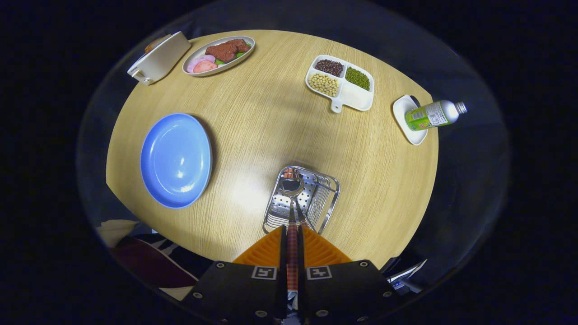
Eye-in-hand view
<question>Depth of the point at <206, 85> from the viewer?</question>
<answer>approximately 243 mm</answer>
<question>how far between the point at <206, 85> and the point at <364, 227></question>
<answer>approximately 521 mm</answer>
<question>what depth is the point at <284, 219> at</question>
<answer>approximately 256 mm</answer>
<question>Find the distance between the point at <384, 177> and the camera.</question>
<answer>approximately 286 mm</answer>
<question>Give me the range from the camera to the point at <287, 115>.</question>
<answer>approximately 266 mm</answer>
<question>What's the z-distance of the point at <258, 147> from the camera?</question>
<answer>approximately 261 mm</answer>
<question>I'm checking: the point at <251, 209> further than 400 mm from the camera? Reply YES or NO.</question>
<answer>NO</answer>
